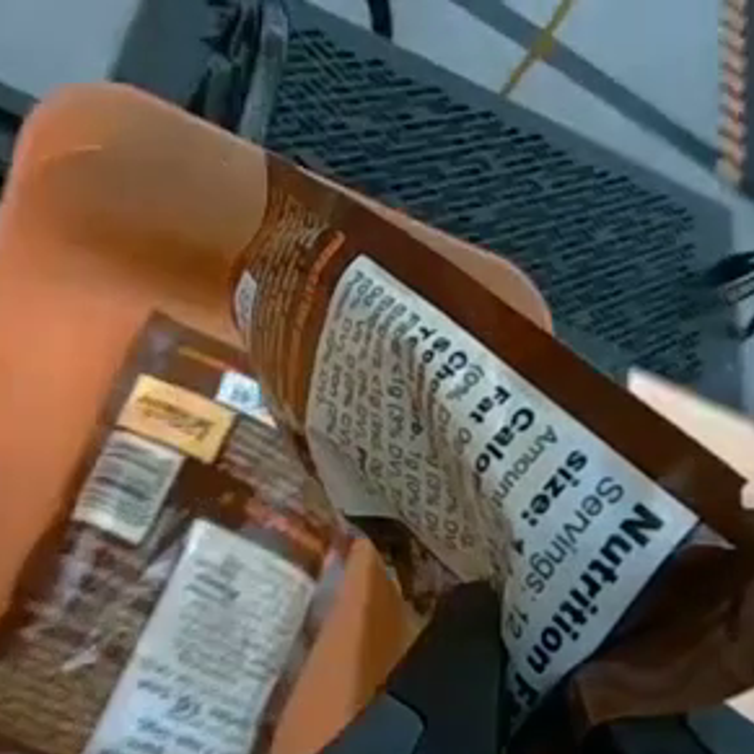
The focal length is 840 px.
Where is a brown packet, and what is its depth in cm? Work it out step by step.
Position in the image: (120, 685)
Opposite edges: (32, 554), (283, 700)
Apparent span = sqrt((283 - 32)^2 + (700 - 554)^2) = 290 px
True span: about 7.0 cm
Distance from the camera = focal length * true span / apparent span = 840 * 7.0 / 290 = 20.3 cm
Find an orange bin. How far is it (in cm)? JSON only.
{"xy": [136, 185], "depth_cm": 18.0}
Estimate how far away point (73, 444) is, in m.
0.200
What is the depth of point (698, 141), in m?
1.865
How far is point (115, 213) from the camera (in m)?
0.195
